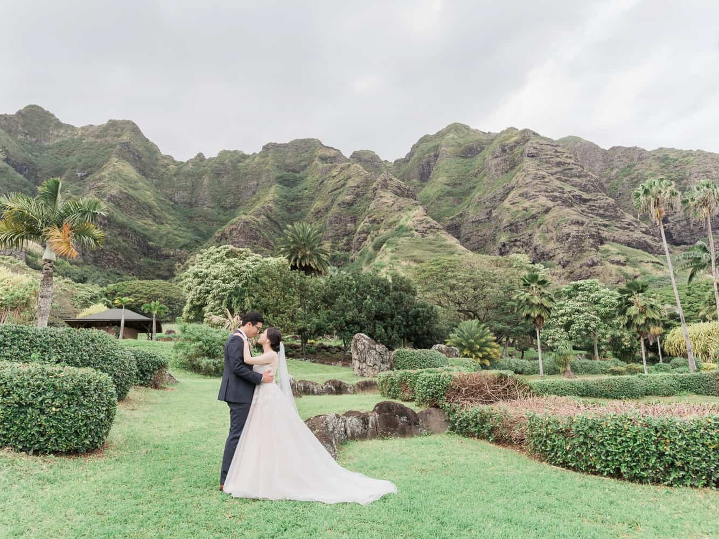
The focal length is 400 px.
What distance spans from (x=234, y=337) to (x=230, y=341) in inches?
2.5

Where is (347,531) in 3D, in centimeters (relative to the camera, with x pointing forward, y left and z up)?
(408, 12, -270)

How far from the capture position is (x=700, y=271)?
110ft

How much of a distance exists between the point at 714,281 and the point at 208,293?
43481 mm

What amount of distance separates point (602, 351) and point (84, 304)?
69.4 meters

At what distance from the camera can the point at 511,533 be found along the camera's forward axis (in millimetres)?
4126

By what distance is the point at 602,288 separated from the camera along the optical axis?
50.7 m

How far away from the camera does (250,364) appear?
5.29m

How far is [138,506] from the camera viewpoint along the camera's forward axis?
4.35 meters

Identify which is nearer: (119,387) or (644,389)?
(119,387)

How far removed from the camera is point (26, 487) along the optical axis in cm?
448

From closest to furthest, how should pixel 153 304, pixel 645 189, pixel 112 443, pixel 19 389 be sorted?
pixel 19 389 → pixel 112 443 → pixel 645 189 → pixel 153 304

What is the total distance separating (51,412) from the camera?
18.0ft

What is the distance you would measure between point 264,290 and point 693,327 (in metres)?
39.2

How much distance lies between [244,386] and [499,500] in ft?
11.9

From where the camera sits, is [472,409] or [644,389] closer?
[472,409]

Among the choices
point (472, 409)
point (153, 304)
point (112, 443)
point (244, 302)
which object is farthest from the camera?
point (153, 304)

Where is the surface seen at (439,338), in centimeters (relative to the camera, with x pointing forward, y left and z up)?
(3520, -711, -615)

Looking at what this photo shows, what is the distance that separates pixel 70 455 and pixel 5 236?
9334 mm

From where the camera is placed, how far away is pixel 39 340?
27.0 feet

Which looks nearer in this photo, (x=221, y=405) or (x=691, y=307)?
(x=221, y=405)

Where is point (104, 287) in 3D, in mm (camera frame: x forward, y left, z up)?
(73123, 47333, -3351)

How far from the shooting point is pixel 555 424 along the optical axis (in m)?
6.98
